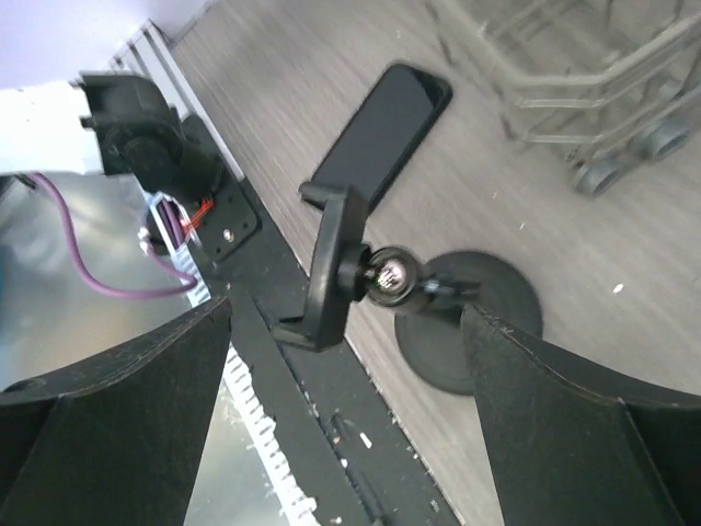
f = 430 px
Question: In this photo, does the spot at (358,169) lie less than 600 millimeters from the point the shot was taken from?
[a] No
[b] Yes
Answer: b

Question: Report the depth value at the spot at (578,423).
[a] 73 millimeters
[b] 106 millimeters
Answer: a

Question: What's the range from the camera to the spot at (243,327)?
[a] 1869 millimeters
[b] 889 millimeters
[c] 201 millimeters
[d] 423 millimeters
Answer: d

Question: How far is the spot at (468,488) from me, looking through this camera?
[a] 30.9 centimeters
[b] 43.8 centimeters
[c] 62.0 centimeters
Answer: a

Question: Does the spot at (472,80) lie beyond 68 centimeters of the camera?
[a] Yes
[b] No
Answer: b

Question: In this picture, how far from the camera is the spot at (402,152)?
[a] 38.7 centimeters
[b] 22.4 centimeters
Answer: a

